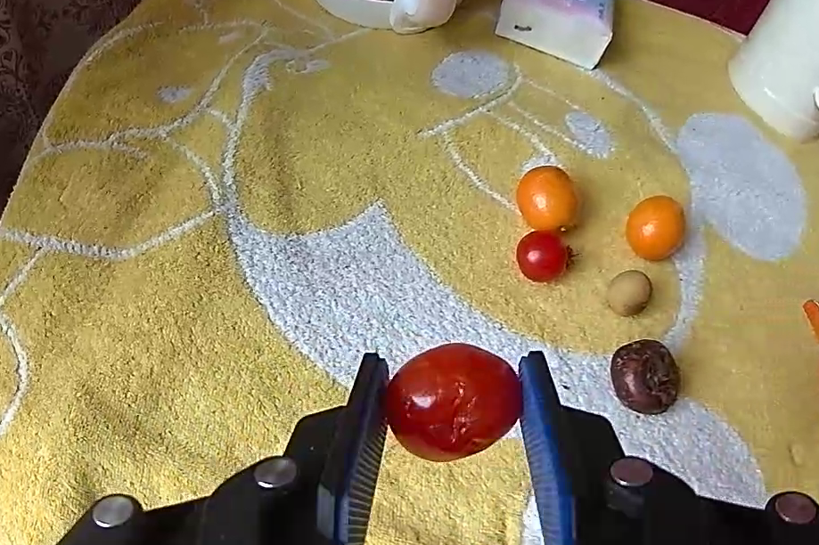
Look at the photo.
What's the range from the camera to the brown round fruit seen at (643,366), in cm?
27.0cm.
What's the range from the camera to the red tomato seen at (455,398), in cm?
10.9cm.
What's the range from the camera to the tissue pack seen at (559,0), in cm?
40.8cm.
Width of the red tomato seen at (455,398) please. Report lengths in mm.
29mm.
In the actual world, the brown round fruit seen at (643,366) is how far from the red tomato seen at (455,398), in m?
0.194m.
